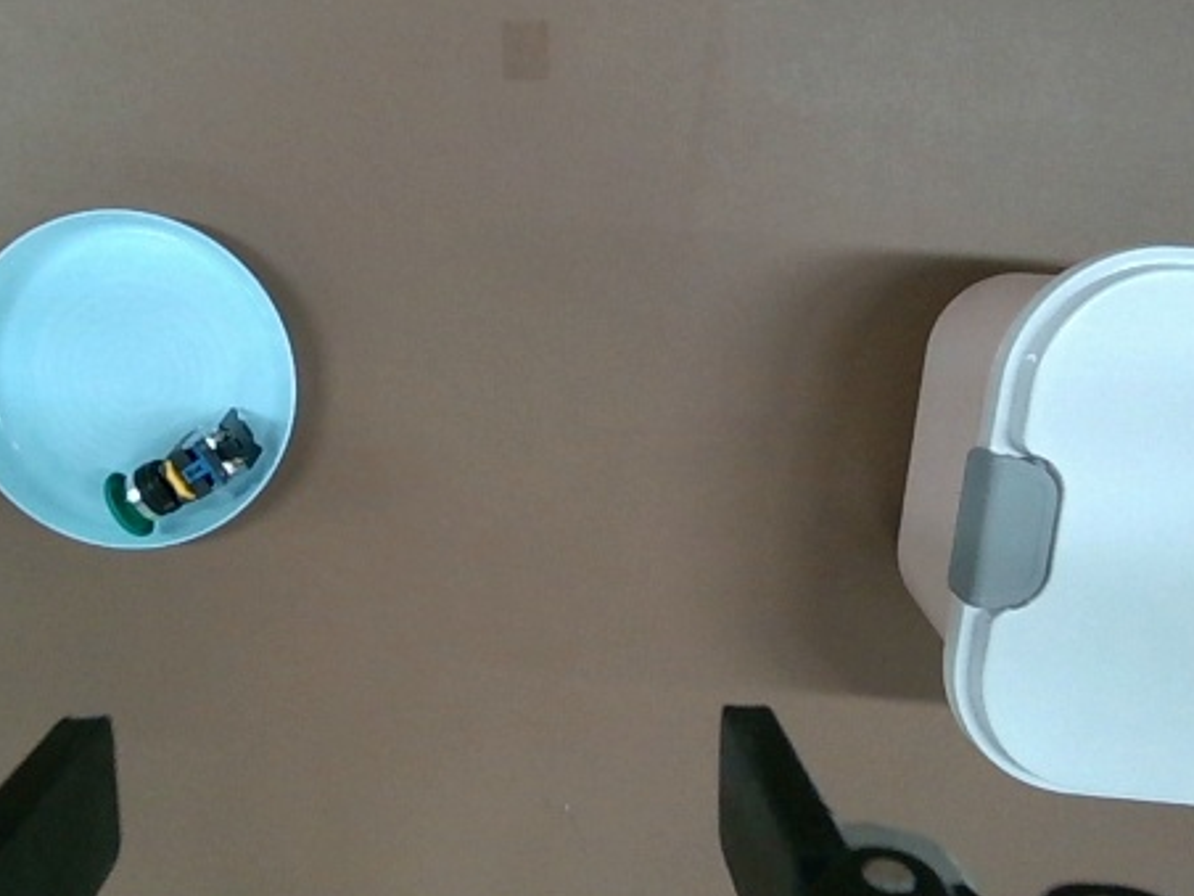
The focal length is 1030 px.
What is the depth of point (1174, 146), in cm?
53.5
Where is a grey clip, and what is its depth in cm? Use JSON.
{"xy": [1005, 524], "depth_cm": 41.3}
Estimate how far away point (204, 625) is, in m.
0.582
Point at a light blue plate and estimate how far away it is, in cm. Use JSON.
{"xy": [88, 318], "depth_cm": 55.1}
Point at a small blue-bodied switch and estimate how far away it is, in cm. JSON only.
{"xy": [196, 469], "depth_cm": 52.9}
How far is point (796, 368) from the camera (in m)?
0.556
